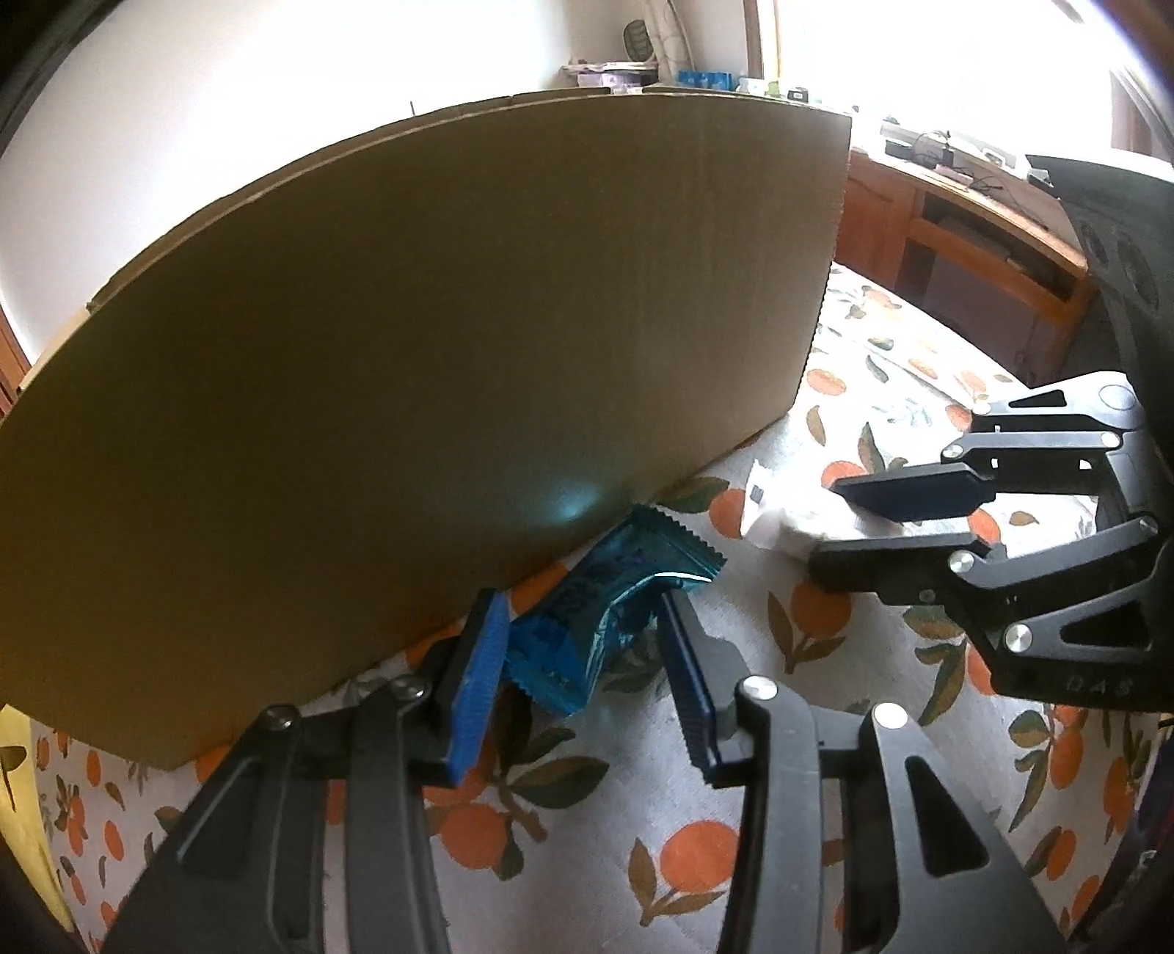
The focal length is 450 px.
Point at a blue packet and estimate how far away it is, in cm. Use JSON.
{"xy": [588, 624], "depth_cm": 10.7}
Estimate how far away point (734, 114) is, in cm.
6.2
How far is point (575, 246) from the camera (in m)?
0.068
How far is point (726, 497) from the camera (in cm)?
14.9
